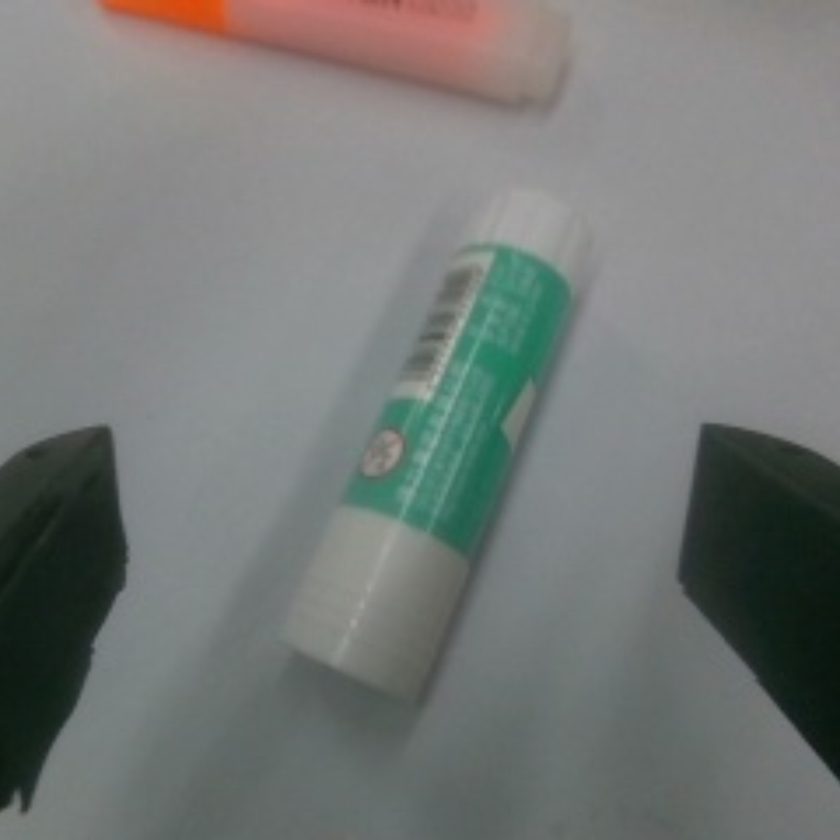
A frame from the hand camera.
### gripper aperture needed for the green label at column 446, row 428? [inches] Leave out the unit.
0.9

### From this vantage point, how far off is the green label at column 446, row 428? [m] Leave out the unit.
0.131

